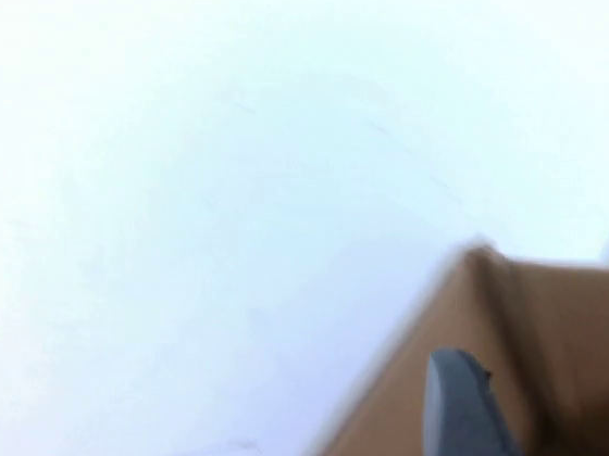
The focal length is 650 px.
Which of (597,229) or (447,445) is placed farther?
(597,229)

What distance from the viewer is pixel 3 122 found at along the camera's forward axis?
0.263 m

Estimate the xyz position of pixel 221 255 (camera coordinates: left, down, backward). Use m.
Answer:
(0.043, 0.014, -0.341)

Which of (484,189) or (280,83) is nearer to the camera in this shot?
(280,83)

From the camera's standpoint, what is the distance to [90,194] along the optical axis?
11.44 inches

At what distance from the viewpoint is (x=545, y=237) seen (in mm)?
571

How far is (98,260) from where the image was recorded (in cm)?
29.6

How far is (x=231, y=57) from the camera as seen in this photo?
331 millimetres

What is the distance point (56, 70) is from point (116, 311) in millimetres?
110

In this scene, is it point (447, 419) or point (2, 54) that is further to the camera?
point (2, 54)

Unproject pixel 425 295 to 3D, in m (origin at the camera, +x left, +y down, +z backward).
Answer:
(-0.085, 0.048, -0.461)

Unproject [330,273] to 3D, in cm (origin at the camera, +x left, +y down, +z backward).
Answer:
(-1.5, 2.7, -39.5)

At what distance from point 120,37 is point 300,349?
0.198 metres

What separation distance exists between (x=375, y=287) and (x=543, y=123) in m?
0.230

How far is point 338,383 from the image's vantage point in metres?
0.410

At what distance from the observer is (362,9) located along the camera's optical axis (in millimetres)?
390

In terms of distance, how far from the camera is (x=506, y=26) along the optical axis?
0.494m

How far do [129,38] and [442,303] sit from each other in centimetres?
24.8

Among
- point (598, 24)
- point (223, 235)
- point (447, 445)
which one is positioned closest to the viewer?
point (447, 445)

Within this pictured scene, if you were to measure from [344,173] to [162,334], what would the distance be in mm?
147

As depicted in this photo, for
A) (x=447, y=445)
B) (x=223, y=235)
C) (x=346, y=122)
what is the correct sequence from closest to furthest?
(x=447, y=445) → (x=223, y=235) → (x=346, y=122)

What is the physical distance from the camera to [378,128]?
1.352 ft

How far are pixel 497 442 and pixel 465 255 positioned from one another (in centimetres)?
37.0
